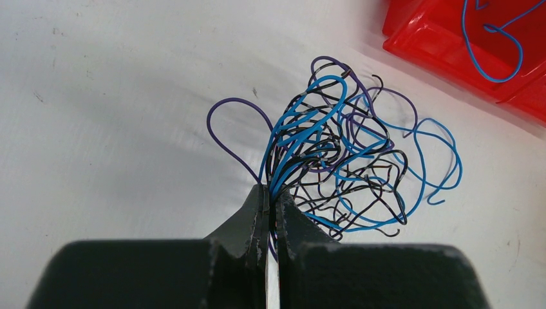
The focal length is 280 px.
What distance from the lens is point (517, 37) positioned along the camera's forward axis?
213mm

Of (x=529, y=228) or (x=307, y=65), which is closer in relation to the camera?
(x=307, y=65)

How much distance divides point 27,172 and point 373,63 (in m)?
0.255

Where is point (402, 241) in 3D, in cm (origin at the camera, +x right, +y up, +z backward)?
(11.6, -7.6, -24.7)

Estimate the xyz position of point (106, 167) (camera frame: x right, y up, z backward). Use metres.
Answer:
(-0.107, -0.006, -0.176)

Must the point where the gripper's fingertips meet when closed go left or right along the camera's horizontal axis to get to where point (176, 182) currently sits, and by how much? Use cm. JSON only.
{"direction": "left", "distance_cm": 6.5}

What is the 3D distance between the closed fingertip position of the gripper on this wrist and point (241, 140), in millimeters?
63

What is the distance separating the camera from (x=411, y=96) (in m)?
0.242

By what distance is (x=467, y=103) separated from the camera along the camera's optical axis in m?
0.261

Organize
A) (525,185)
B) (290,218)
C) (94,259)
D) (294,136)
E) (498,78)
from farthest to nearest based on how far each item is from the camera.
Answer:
(525,185) → (498,78) → (294,136) → (290,218) → (94,259)

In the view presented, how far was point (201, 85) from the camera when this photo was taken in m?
0.190

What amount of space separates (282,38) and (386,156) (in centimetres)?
12.9

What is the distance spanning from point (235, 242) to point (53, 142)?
158 millimetres

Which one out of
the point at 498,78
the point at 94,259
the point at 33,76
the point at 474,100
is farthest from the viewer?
the point at 474,100

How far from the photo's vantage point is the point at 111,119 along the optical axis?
0.175 metres

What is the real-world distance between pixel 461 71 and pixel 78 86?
0.882ft

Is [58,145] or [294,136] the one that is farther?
[58,145]

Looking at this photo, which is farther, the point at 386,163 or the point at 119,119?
the point at 386,163

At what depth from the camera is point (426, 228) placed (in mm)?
253

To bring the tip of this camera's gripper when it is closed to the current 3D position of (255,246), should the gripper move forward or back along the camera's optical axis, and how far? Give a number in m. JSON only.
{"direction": "back", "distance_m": 0.080}

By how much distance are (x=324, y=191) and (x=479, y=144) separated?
6.91 inches

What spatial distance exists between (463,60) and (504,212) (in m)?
0.182

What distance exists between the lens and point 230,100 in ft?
0.643

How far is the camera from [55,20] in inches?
6.49

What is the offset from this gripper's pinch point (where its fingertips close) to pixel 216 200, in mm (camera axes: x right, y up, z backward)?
(-40, -12, -47)

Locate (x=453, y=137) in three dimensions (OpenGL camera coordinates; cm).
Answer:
(17.0, 1.9, -25.7)

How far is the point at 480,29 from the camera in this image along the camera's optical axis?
8.59 inches
